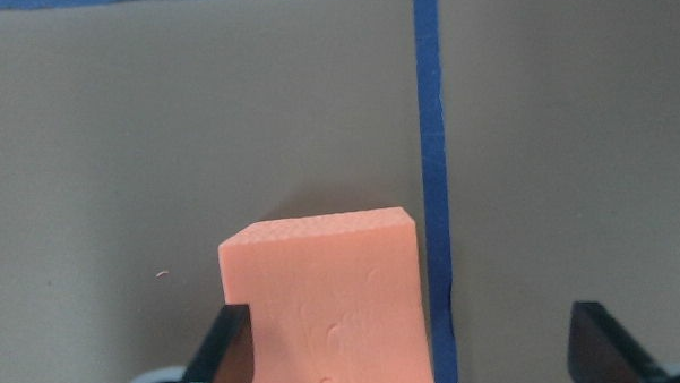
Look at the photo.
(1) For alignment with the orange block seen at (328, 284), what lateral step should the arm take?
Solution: 2.3 centimeters to the left
